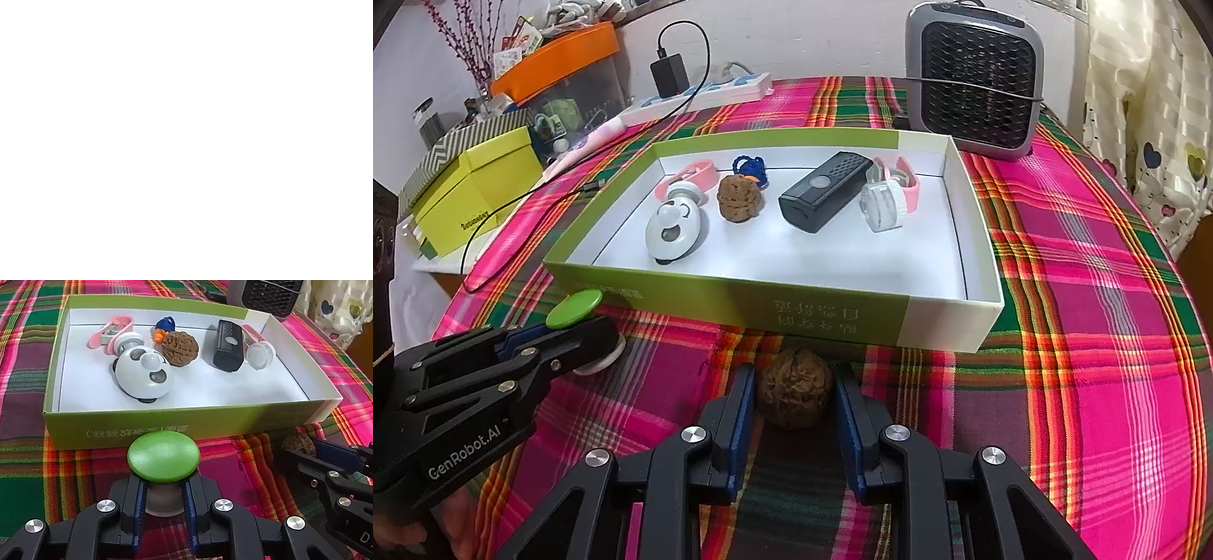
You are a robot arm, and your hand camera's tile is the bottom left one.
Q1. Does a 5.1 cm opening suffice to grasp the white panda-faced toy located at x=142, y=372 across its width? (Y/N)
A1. Y

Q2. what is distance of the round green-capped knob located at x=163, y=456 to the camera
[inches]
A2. 4.1 in

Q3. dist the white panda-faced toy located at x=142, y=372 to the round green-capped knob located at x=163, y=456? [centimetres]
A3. 7.8 cm

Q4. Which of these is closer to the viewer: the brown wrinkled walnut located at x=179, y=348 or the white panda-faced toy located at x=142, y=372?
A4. the white panda-faced toy

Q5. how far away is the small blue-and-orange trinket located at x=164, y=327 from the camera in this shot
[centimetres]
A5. 21.9 cm

